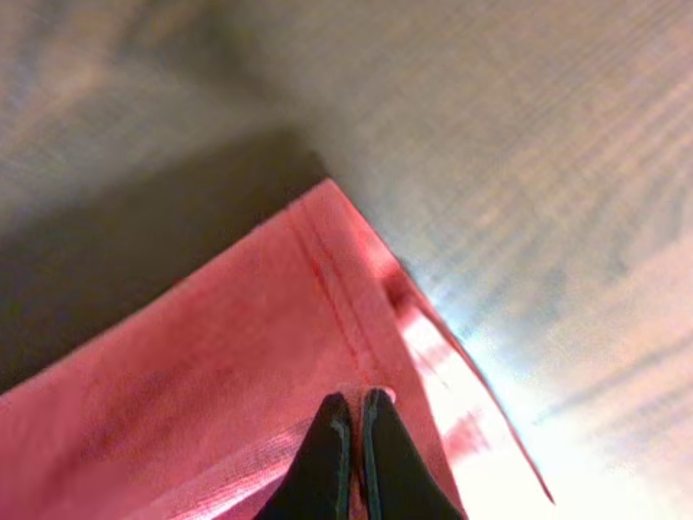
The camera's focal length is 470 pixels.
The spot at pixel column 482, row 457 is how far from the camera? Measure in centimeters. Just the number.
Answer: 22.0
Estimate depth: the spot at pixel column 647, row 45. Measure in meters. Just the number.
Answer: 0.176
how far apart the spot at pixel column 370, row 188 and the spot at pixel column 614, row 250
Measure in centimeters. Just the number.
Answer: 11.2
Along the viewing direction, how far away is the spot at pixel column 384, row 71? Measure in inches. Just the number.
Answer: 6.5
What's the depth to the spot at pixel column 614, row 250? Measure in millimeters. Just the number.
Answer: 200
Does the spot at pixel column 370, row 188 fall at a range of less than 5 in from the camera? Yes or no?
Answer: No
